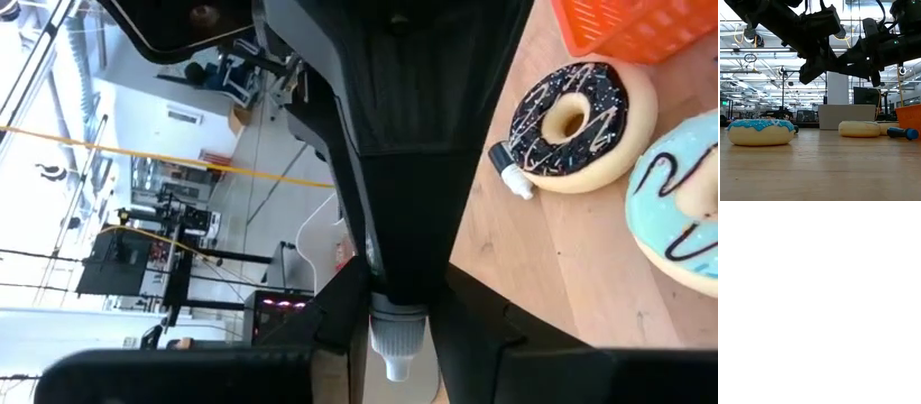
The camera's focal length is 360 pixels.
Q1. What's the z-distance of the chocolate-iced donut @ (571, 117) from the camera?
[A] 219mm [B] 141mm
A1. A

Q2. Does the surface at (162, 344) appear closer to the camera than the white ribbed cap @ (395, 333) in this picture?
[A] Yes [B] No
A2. B

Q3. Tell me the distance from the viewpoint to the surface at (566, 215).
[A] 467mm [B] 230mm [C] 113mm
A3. B

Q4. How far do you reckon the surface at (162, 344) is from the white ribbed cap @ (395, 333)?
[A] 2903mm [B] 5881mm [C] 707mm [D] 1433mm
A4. A

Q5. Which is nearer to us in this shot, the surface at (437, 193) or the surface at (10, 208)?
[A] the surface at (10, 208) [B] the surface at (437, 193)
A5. B

